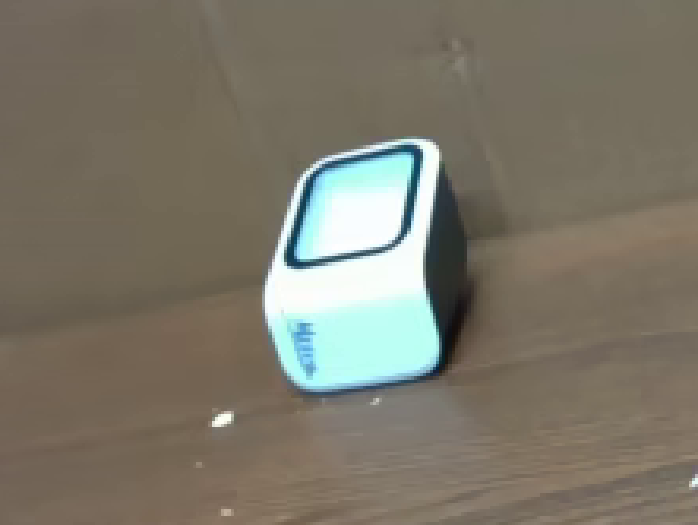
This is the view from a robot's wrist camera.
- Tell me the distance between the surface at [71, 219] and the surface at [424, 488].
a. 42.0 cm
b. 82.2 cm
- a.
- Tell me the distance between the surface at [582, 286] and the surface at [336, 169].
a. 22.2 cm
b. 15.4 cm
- b.
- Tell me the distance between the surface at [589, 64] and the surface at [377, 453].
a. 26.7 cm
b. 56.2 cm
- a.
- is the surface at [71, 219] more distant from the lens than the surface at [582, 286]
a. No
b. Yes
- b.
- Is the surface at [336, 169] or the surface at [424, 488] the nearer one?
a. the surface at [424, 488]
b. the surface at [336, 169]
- a.
